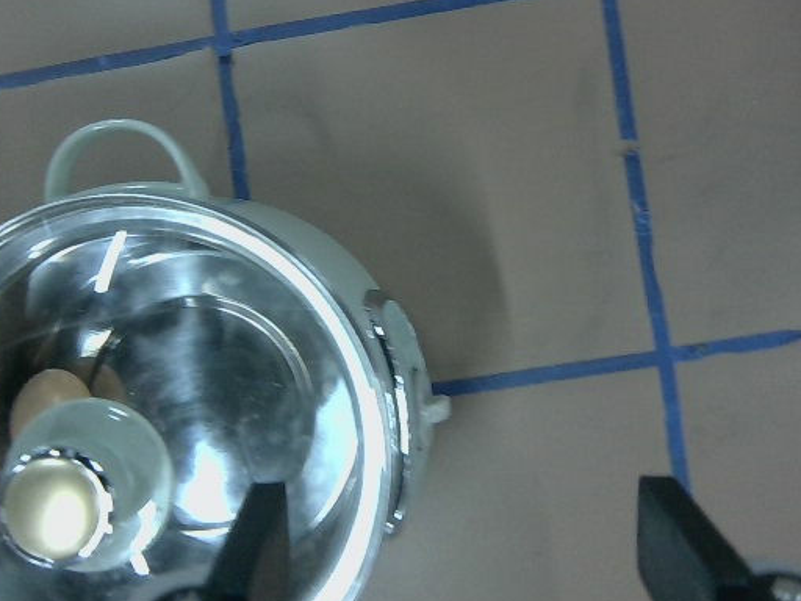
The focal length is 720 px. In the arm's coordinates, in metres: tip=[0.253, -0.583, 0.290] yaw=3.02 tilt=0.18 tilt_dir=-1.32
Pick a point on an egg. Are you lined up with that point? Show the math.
Egg: at (52, 387)
Going straight down, the gripper lands at: (458, 374)
Gap right in the picture ~ -0.219 m
Gap up in the picture ~ 0.003 m
Picture right, in the arm's axes = (cos(yaw), sin(yaw)) = (cos(3.02), sin(3.02)) = (-0.993, 0.121)
Picture up, in the arm's axes = (-sin(yaw), cos(yaw)) = (-0.121, -0.993)
Move = gap right * picture right + gap up * picture up = -0.219 * (-0.993, 0.121) + 0.003 * (-0.121, -0.993) = (0.217, -0.029) m
Goal = tip + move = (0.253, -0.583) + (0.217, -0.029) = (0.470, -0.612) m
Distance to move = sqrt(0.217**2 + (-0.029)**2) = 0.219 m
Lined up (within 0.02 m)? 0.219 >= 0.02, so no
